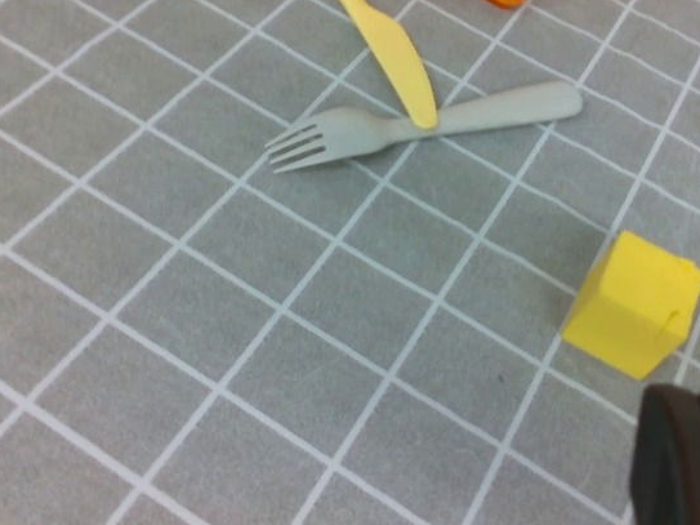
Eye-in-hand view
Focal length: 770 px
Please check if the yellow cube's width goes beyond 100 mm. nope
Checking: how far is the yellow cube from my camera right now? Depth: 283 mm.
